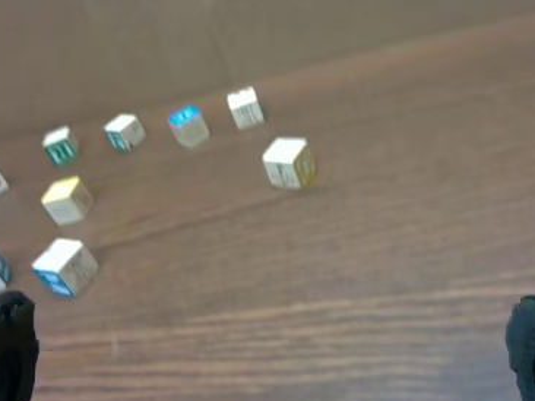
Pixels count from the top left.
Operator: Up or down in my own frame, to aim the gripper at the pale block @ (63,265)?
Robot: down
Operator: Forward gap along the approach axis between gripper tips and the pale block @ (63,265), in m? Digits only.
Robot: 0.215
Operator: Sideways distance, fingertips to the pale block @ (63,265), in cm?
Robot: left: 16.8
